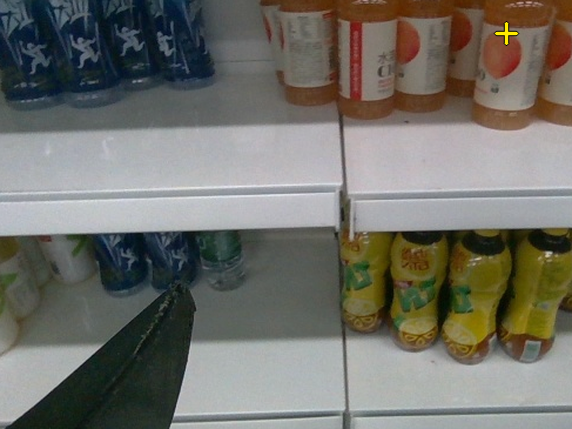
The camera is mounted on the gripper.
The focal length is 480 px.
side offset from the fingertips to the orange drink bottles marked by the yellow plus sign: Right 15.1 cm.
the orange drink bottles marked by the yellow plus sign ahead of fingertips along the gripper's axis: 38.7 cm.
